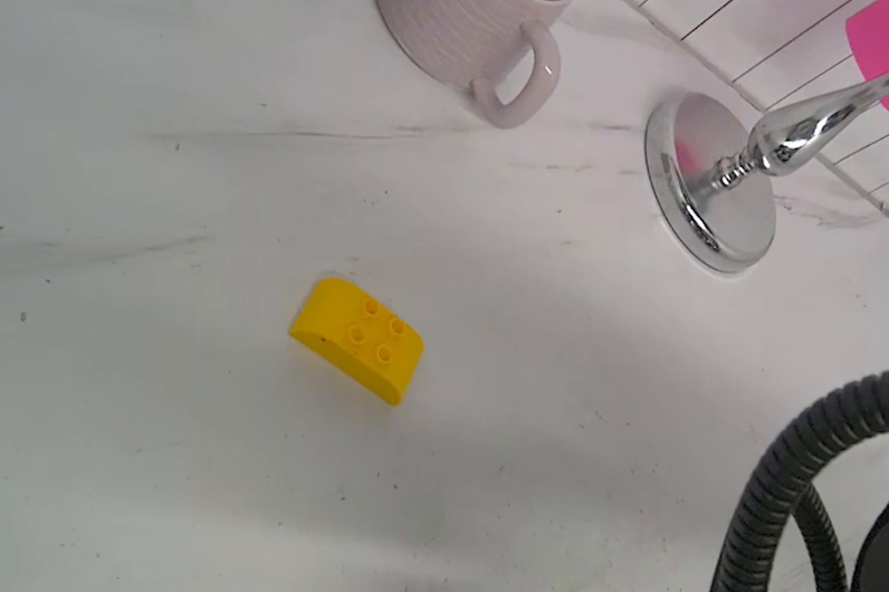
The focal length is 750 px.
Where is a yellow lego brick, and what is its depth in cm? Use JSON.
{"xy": [351, 330], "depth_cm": 36.3}
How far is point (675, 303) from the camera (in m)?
0.577
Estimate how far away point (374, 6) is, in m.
0.452
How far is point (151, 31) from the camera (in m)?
0.354
